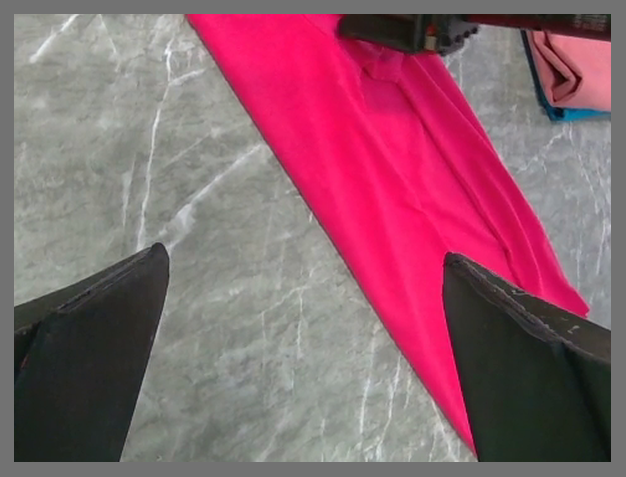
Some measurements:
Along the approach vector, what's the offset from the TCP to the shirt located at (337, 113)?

22.9 cm

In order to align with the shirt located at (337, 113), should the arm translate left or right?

right

